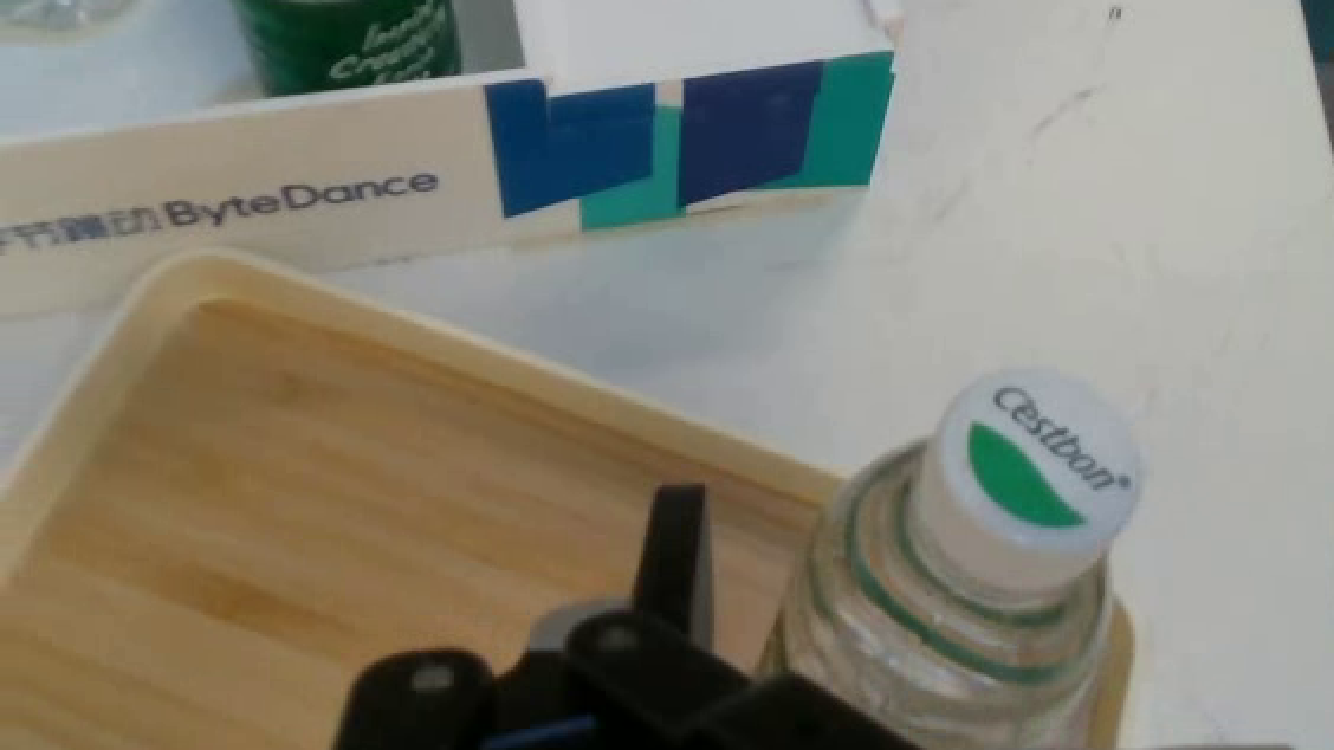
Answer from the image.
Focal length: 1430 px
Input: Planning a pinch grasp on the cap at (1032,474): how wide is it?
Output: approximately 3.1 cm
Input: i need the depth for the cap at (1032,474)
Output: approximately 21.8 cm
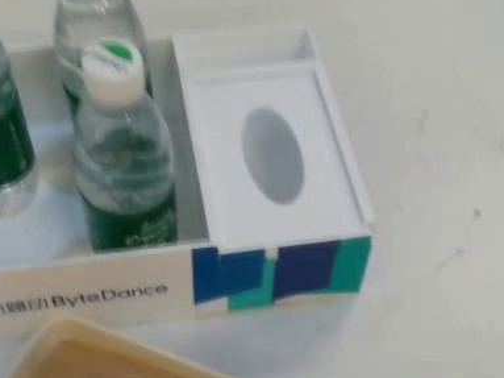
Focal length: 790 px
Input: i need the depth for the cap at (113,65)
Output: approximately 41.5 cm
